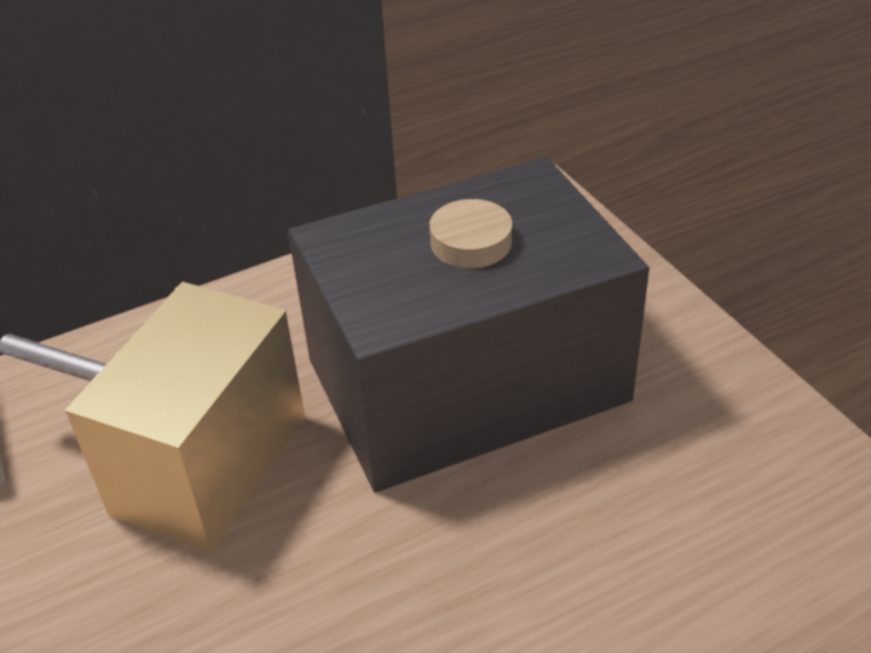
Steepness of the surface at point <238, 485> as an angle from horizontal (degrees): 90
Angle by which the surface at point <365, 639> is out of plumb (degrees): 90
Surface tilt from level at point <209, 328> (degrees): 0
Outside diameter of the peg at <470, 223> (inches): 1.0
